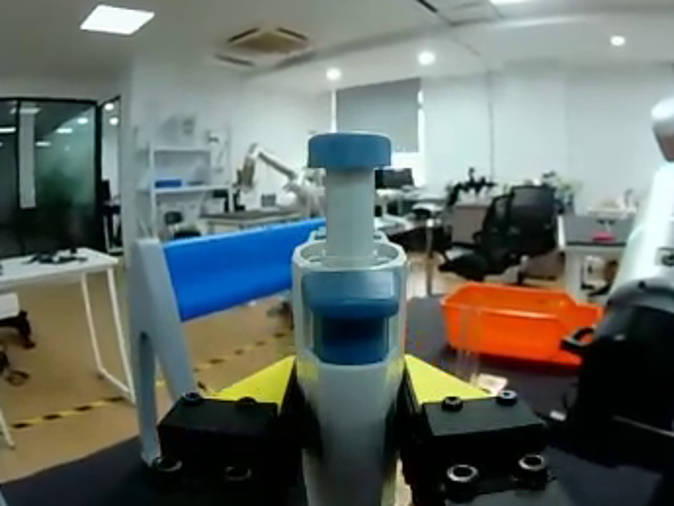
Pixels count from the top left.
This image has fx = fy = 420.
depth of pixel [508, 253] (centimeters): 268.6
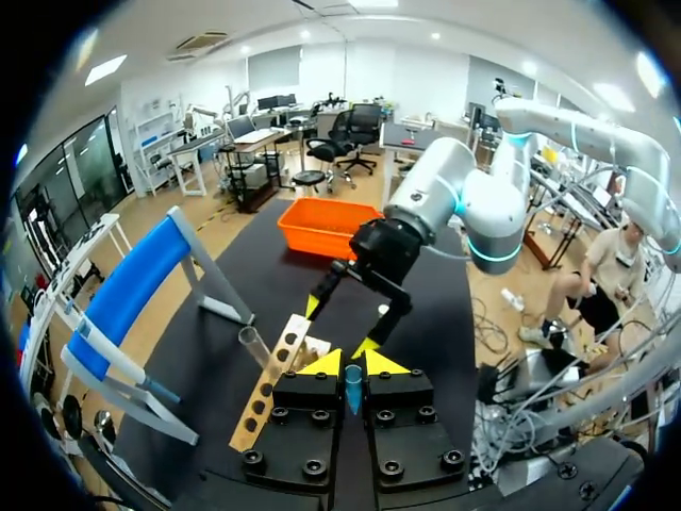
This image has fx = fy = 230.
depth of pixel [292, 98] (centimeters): 420.7
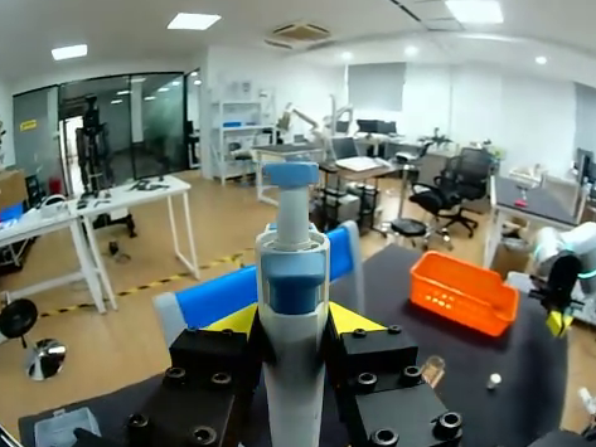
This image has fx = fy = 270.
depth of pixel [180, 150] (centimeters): 537.1
